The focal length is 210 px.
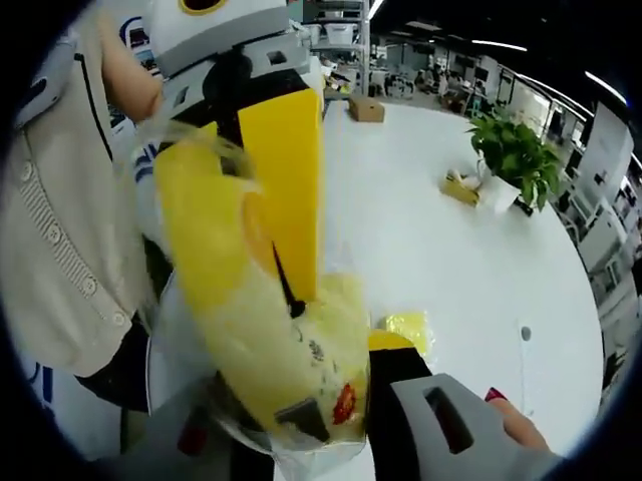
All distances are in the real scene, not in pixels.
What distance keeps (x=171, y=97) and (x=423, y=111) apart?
1.72 m

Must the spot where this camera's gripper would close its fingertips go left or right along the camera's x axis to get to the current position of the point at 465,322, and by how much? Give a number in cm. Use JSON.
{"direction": "right", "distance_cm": 28.3}

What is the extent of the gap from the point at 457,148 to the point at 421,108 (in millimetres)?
772

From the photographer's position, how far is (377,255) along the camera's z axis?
1.520 feet

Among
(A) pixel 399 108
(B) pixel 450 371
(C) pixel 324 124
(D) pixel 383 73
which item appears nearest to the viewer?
(B) pixel 450 371

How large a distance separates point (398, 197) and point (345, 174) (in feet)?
0.64

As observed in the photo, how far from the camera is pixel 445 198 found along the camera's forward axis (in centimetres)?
58.1

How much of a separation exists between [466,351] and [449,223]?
0.34 metres

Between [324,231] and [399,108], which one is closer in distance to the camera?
[324,231]

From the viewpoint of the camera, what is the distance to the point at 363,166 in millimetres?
707

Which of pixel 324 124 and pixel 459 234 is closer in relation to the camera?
pixel 459 234

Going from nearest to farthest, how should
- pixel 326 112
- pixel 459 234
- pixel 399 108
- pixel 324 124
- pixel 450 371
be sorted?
pixel 450 371
pixel 459 234
pixel 324 124
pixel 326 112
pixel 399 108

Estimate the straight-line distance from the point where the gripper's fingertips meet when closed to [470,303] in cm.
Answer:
39.9

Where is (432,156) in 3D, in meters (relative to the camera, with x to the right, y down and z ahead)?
(0.465, -0.340, 0.762)

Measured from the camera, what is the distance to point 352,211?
558mm

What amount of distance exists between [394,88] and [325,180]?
532.0cm

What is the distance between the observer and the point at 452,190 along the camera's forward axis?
0.57 metres

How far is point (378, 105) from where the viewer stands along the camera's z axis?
0.96m

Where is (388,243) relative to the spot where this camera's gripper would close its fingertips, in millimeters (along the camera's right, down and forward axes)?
(145, -41, 356)

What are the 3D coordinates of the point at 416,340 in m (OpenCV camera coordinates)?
(0.157, 0.172, 0.297)

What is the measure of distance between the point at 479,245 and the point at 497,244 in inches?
2.85

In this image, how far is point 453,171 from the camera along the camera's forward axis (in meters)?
0.56

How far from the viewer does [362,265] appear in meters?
0.45

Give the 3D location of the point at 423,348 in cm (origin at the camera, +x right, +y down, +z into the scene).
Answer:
(16.7, 18.4, 28.6)

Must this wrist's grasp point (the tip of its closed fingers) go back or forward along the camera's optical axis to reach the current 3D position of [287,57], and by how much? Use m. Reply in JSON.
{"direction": "back", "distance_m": 0.066}

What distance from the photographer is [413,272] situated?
1.405ft
